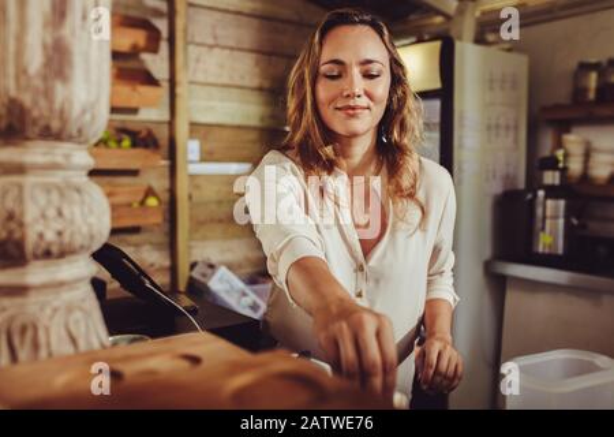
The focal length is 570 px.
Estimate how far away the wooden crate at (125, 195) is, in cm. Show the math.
Edge pixels: (101, 187), (149, 186)
Physical size: about 24.7 cm
Size in pixels = sqrt((149 - 101)^2 + (187 - 186)^2) = 48 px
Depth = focal length * physical size / size in pixels = 570 * 24.7 / 48 = 293.3 cm
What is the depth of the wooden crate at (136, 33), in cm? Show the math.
Edge pixels: (111, 33), (161, 33)
Physical size: about 25.0 cm
Size in pixels = 161 - 111 = 50 px
Depth = focal length * physical size / size in pixels = 570 * 25.0 / 50 = 285.0 cm
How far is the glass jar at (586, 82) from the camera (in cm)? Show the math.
Edge pixels: (587, 61), (583, 103)
Physical size: about 20.6 cm
Size in pixels = sqrt((587 - 583)^2 + (103 - 61)^2) = 42 px
Depth = focal length * physical size / size in pixels = 570 * 20.6 / 42 = 279.6 cm
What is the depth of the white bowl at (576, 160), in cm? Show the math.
Edge pixels: (565, 160), (585, 159)
Physical size: about 10.0 cm
Size in pixels = sqrt((585 - 565)^2 + (160 - 159)^2) = 20 px
Depth = focal length * physical size / size in pixels = 570 * 10.0 / 20 = 285.0 cm
